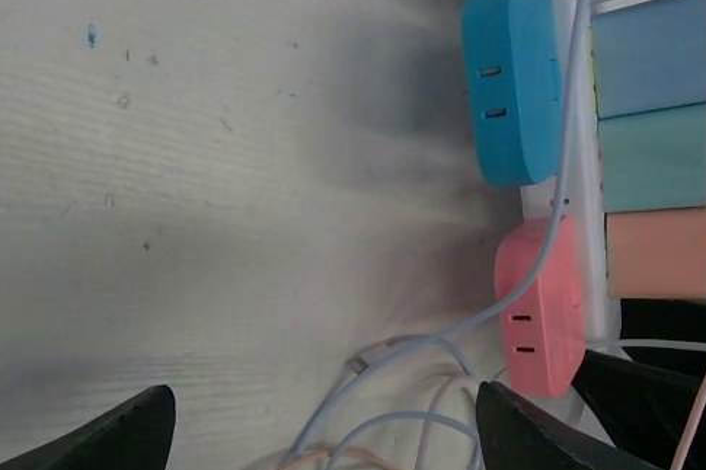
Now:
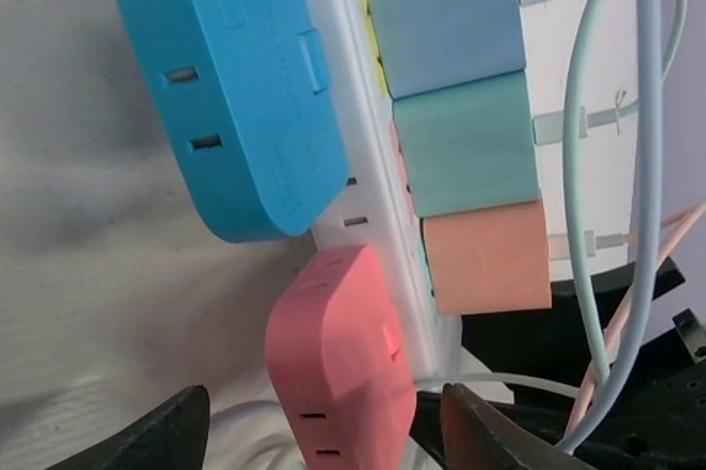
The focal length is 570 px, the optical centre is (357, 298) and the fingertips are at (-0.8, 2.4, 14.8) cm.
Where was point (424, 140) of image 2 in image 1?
[619, 151]
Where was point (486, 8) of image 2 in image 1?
[683, 55]
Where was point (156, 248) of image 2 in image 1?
[410, 202]
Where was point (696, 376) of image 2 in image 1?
out of view
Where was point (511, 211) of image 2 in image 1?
[683, 213]
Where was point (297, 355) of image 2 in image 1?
[517, 274]
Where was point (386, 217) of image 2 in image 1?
[583, 200]
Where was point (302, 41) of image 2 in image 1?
[550, 65]
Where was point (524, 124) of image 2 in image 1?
[703, 144]
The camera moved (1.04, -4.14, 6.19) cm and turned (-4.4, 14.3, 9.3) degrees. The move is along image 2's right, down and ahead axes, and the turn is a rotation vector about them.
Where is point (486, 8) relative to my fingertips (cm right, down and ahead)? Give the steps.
In image 1: (683, 55)
Lens distortion: too large to triangulate
Estimated depth ≈ 16.0 cm
Right of the camera ≈ 3.7 cm
Down from the camera ≈ -8.3 cm
From the fingertips = (right, down, depth) - fingertips = (3.7, -8.3, 16.0) - (-0.8, 2.4, 14.8) = (4.5, -10.7, 1.2) cm
Would the fingertips close on that exact spot? no
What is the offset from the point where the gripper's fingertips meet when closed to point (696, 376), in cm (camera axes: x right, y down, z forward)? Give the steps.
In image 1: out of view, so can't triangulate
Estimated depth ≈ 21.7 cm
Right of the camera ≈ 13.1 cm
Down from the camera ≈ 3.0 cm
From the fingertips = (right, down, depth) - fingertips = (13.1, 3.0, 21.7) - (-0.8, 2.4, 14.8) = (13.9, 0.6, 6.9) cm
Would the fingertips close on that exact spot? no
